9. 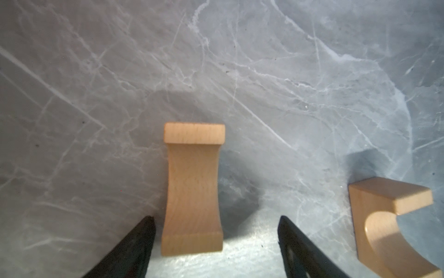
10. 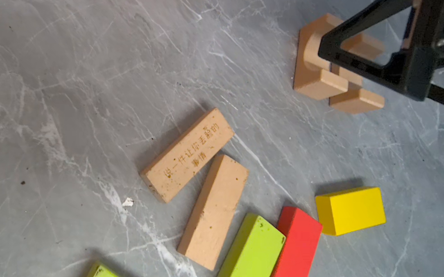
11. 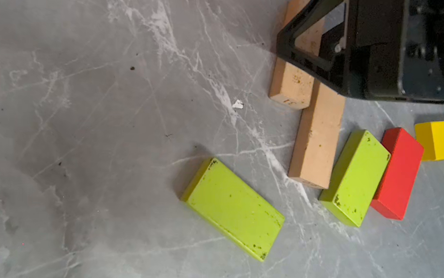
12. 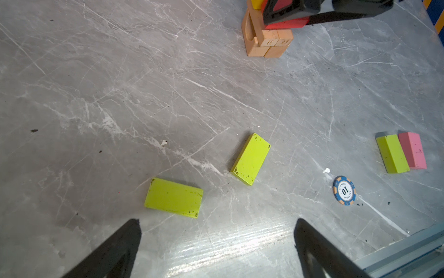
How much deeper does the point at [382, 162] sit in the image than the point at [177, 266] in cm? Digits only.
11.1
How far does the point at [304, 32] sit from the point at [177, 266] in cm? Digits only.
40.5
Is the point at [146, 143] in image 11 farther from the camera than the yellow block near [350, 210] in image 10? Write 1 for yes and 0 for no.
0
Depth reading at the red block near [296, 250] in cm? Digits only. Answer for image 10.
26.0
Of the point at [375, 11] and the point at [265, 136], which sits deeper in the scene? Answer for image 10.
point at [265, 136]
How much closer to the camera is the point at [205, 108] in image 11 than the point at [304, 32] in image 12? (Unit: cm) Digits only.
10.4
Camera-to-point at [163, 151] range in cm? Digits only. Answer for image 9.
10.1
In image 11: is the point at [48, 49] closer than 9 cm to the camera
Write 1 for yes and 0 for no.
0
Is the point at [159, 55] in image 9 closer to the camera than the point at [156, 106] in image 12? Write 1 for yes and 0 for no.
1
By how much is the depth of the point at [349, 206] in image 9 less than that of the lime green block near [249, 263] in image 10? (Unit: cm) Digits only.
11.2
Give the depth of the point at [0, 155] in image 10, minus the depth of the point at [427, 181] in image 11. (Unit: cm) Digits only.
-11.8
